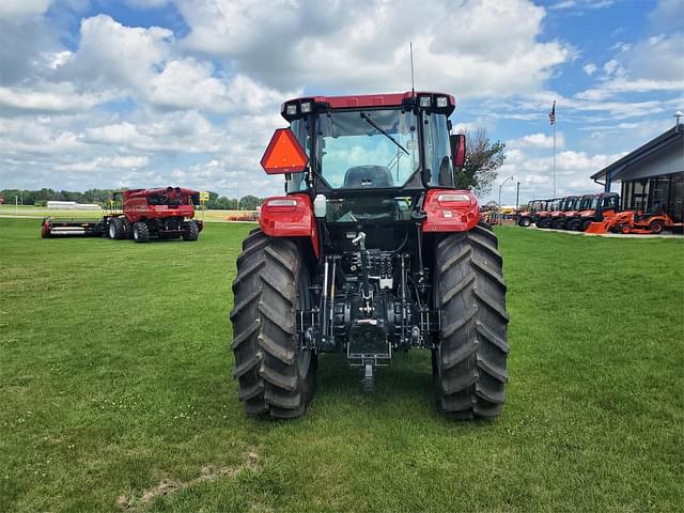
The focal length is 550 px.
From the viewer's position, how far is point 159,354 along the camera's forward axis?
252 inches

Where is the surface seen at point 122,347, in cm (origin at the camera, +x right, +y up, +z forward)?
(-267, -111, 671)

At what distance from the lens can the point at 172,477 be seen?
3.49 m

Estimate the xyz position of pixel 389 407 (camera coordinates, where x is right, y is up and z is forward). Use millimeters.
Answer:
(381, -1212, 4430)

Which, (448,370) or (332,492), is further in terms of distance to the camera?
(448,370)

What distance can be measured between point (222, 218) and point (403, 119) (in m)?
57.2

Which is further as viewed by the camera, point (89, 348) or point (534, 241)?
point (534, 241)

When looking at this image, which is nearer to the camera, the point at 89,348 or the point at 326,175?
the point at 326,175

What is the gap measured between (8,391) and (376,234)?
3699mm

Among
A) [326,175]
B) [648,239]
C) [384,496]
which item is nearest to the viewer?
[384,496]

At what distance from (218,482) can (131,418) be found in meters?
1.40

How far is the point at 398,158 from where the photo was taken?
4824mm

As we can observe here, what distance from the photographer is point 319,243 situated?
476 cm

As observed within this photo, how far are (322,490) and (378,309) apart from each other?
1466 millimetres

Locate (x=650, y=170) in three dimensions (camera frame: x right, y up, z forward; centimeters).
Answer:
(1753, 489, 3142)

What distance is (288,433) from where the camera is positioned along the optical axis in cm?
401

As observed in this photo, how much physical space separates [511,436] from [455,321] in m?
0.89

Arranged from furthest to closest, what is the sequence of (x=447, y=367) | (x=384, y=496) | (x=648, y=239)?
(x=648, y=239) → (x=447, y=367) → (x=384, y=496)

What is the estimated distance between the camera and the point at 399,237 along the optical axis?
5.02 m

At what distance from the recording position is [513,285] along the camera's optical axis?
35.9 ft

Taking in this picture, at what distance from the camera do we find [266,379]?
403cm

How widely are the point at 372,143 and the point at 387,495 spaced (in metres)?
2.90

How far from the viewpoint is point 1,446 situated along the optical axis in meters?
3.91
